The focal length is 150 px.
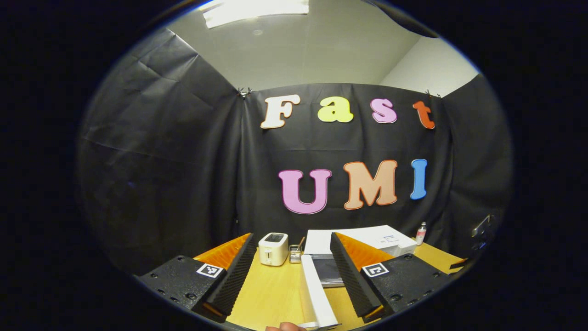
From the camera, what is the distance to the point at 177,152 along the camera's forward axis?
492mm

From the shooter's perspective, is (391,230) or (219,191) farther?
(219,191)

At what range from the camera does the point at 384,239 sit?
0.409m

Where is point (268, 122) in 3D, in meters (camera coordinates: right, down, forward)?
(-0.175, -0.351, 0.937)

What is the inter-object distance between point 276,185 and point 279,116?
516mm

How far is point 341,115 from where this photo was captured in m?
0.864

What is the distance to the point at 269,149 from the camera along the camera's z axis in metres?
0.903

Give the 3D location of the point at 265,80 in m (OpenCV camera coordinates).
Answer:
(-0.424, -1.473, 1.785)

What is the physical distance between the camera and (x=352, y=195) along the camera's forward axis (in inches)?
30.32

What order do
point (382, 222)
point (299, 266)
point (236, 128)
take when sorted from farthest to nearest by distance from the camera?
1. point (236, 128)
2. point (382, 222)
3. point (299, 266)

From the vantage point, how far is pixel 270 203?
0.851 m

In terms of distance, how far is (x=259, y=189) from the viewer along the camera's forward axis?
0.874 metres

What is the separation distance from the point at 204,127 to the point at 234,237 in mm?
777

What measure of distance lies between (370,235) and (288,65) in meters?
2.194

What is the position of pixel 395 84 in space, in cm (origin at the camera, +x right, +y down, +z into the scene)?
(139.8, -131.4, 134.2)

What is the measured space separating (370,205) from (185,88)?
124.7 cm

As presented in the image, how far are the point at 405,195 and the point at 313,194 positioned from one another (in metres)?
0.598

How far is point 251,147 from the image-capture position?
36.06 inches

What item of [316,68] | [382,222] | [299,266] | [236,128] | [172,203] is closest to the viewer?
[172,203]

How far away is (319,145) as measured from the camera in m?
0.855

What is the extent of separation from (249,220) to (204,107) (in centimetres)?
82.3

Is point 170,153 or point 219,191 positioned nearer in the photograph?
point 170,153

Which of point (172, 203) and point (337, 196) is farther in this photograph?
point (337, 196)
